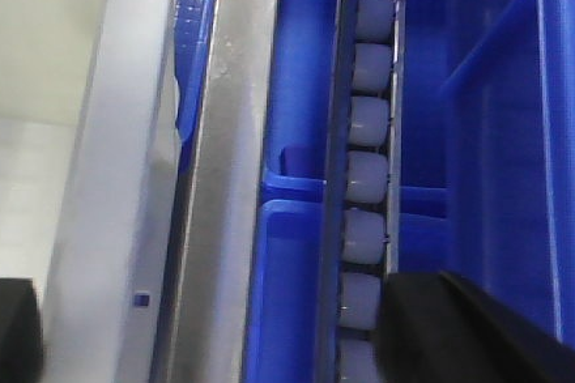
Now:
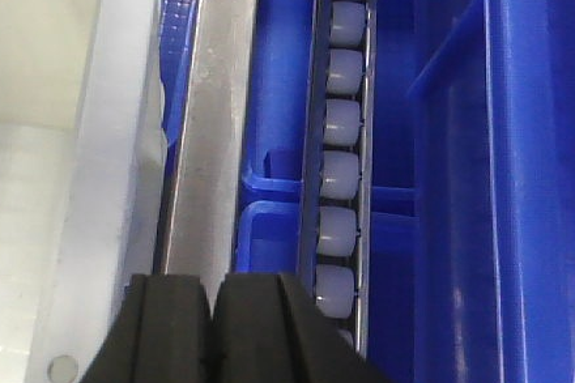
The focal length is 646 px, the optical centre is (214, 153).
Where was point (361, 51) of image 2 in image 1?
[389, 46]
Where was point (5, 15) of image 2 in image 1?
[9, 4]
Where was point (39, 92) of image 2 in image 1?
[47, 87]
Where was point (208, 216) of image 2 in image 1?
[225, 221]
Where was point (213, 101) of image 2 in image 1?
[232, 98]
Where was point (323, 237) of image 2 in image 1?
[349, 242]
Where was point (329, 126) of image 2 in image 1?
[355, 124]
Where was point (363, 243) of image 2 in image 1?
[392, 250]
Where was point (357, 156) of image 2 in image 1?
[384, 157]
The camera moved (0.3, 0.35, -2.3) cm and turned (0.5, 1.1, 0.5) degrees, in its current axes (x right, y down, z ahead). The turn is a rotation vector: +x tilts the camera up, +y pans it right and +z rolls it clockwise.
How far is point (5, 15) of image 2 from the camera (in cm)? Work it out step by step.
Match in image 1: (9, 4)
Lens distortion: small
Without the rotation = (9, 4) rotated by (-0.5, -1.1, -0.5) degrees = (-6, 11)
Shift in x = -6 - 5 = -11 px
Pixels from centre = -6 - 214 = -220 px
Depth = (focal length * move right - pixels from centre * move ahead) / shift = (646 * 0.3 - (-220) * (-2.3)) / (-11) = (193.8 - 506) / (-11) = -312.2 / (-11) = 28.4 cm
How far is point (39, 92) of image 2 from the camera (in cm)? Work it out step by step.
Match in image 1: (47, 87)
Lens distortion: small
Without the rotation = (47, 87) rotated by (-0.5, -1.1, -0.5) degrees = (33, 94)
Shift in x = 33 - 39 = -6 px, too small to triangulate
Depth ~ 34.6 cm
